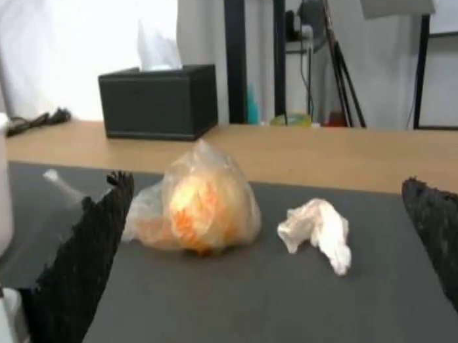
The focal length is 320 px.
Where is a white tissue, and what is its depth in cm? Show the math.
Pixel: (315, 221)
Opposite edges: (287, 217), (346, 244)
Apparent span = sqrt((346 - 287)^2 + (244 - 217)^2) = 65 px
Real span: about 5.4 cm
Distance = focal length * real span / apparent span = 320 * 5.4 / 65 = 26.6 cm
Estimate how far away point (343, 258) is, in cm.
25.1
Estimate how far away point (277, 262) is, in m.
0.265
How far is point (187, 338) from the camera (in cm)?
20.8
